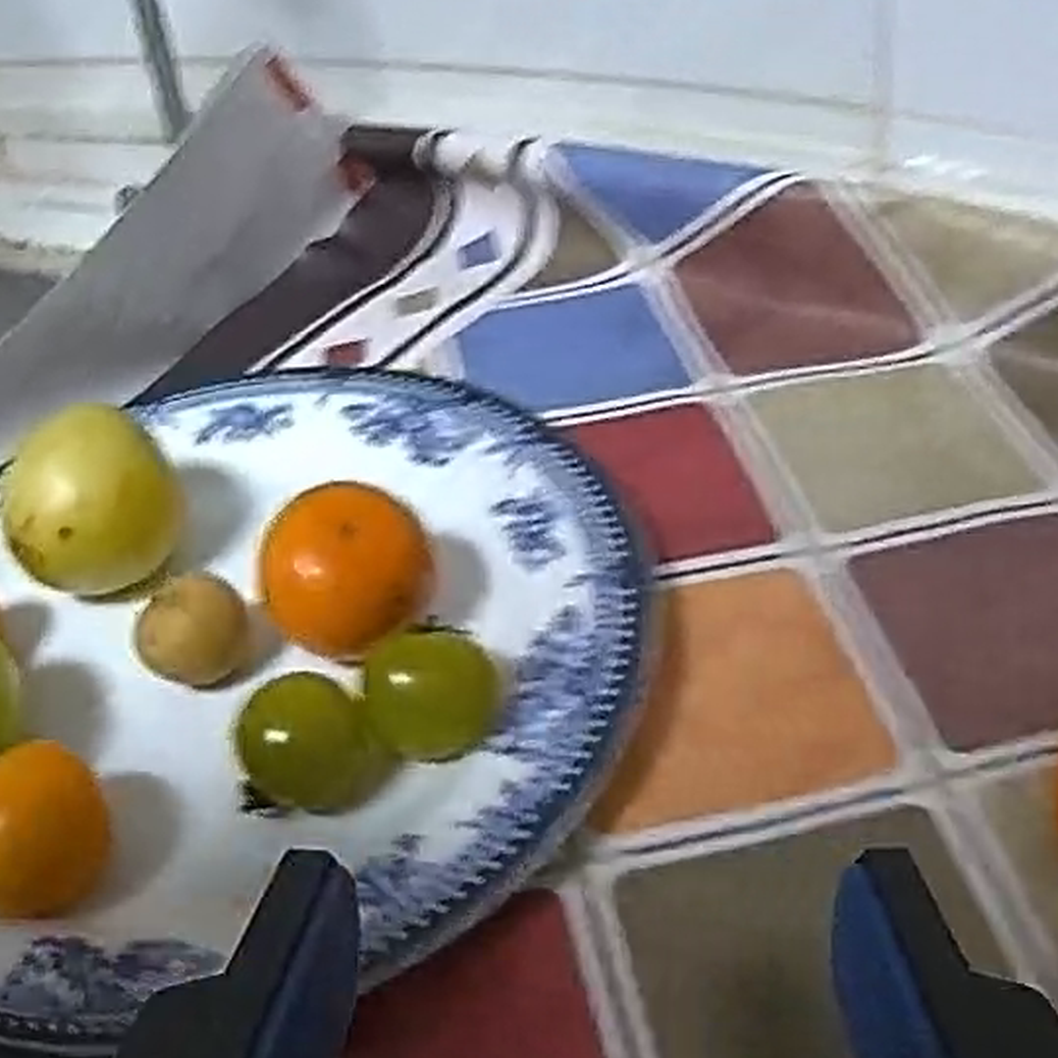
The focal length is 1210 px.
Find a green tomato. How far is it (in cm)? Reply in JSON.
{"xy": [430, 686], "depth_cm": 24.2}
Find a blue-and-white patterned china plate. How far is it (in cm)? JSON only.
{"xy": [538, 560], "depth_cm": 28.9}
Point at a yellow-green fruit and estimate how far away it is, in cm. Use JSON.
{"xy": [91, 507], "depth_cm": 27.7}
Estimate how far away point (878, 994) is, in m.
0.101
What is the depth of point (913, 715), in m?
0.255
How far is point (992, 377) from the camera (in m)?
0.348
